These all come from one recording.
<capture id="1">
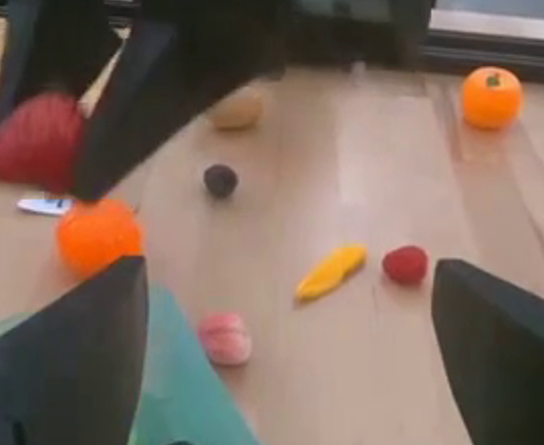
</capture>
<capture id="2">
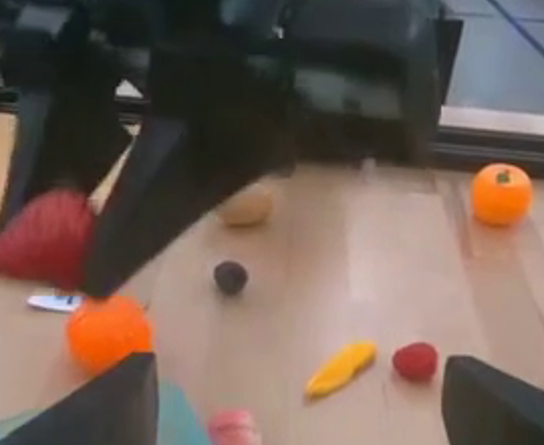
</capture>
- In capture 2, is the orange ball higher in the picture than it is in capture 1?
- No.
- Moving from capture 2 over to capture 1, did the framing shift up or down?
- Down.
